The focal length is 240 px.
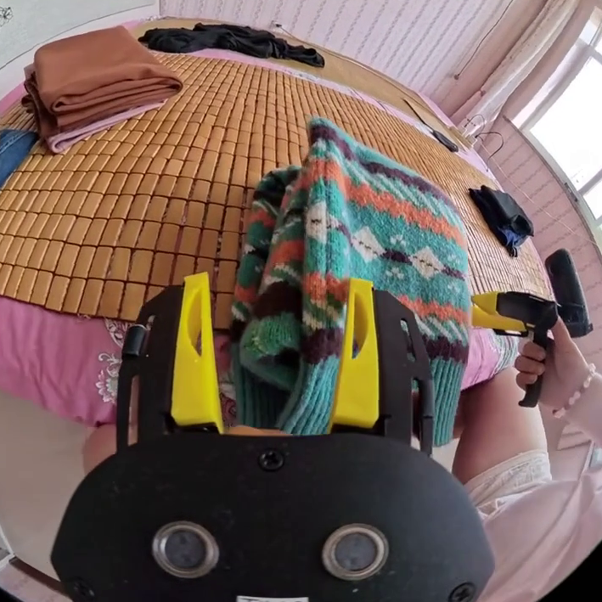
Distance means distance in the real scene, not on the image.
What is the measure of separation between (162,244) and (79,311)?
0.133 m

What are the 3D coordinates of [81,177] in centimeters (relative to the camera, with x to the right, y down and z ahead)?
(-34.9, -18.7, 24.4)

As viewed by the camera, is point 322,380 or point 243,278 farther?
point 243,278

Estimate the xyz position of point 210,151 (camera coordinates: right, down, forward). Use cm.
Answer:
(-15.9, -26.4, 35.2)

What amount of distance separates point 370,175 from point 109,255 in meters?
0.329

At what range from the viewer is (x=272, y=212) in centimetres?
30.4

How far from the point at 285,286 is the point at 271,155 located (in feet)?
1.101

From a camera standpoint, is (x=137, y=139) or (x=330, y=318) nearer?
(x=330, y=318)

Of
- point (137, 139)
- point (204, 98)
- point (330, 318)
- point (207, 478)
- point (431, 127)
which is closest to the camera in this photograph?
point (207, 478)

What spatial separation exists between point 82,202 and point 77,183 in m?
0.049

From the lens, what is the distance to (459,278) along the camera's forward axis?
0.862 ft

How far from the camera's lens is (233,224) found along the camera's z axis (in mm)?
315

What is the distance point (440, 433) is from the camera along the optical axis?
0.789 feet

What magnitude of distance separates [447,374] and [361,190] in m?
0.228

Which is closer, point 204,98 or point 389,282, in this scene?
point 389,282

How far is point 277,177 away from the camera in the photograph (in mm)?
328

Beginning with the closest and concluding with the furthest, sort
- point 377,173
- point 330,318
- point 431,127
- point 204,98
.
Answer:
point 330,318, point 377,173, point 204,98, point 431,127

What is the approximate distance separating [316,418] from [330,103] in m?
0.901

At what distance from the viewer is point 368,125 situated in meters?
0.662

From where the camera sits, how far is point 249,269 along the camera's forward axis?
0.272 meters

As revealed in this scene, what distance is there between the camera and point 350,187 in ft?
0.739

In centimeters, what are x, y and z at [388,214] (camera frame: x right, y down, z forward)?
(9.7, -9.2, 24.0)

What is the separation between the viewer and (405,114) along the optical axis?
0.949 meters
